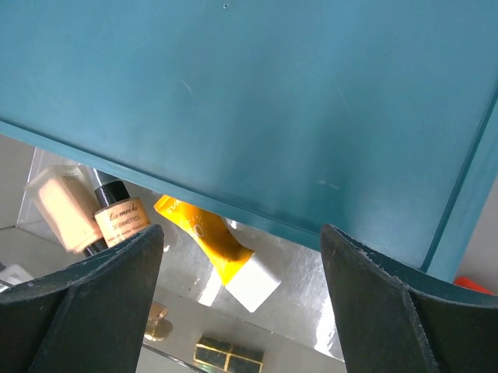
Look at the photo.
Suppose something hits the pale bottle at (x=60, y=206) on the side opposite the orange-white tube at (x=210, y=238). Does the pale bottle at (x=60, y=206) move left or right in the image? right
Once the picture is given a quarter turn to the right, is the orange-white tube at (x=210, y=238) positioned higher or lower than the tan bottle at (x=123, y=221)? lower
